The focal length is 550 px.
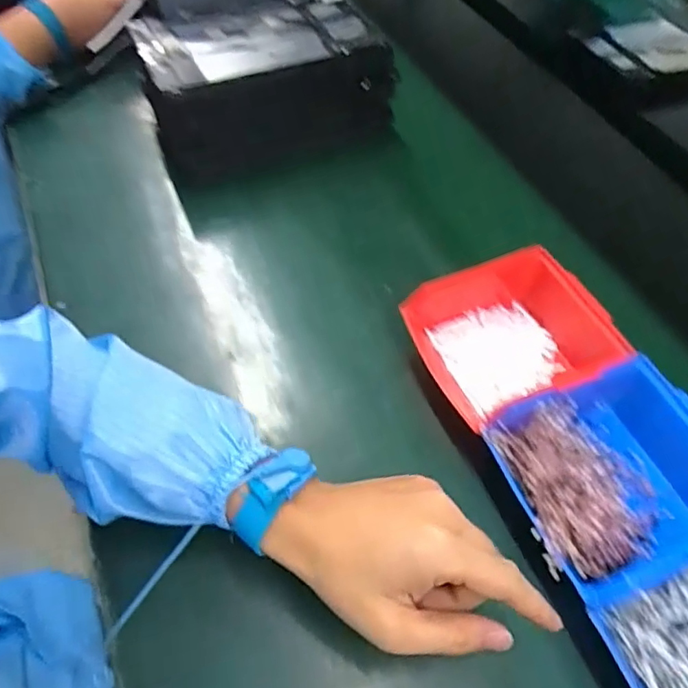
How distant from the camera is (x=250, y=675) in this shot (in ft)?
1.095

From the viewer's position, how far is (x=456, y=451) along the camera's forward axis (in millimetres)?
454

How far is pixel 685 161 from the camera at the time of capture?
719mm

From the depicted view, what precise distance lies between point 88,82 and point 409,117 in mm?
394

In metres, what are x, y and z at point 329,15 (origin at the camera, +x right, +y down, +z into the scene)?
(-0.016, -0.371, 0.598)

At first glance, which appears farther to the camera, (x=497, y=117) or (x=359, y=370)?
(x=497, y=117)

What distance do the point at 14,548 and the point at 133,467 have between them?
0.445 meters

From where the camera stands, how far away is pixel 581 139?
823 millimetres

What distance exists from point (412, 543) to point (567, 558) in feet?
0.406

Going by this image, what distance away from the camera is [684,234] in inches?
29.15

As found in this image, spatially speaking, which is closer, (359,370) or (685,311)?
(359,370)

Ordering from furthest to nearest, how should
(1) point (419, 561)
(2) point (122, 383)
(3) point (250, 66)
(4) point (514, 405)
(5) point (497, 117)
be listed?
(5) point (497, 117) > (3) point (250, 66) > (4) point (514, 405) > (2) point (122, 383) > (1) point (419, 561)

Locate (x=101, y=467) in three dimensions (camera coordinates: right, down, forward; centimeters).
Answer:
(-13.6, 6.9, 31.1)

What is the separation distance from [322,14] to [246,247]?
0.293 meters

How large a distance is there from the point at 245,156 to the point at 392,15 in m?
0.681

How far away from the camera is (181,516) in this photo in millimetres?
321

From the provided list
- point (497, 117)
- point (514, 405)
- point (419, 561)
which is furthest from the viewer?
point (497, 117)

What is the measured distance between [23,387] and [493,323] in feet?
1.160

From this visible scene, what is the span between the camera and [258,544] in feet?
1.023

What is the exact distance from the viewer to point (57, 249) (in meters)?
0.524

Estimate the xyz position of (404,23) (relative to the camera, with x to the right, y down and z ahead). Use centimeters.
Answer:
(12.6, -66.9, 110.7)

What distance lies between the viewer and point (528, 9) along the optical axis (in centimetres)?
138.2

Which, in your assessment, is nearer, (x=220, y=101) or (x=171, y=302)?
(x=171, y=302)
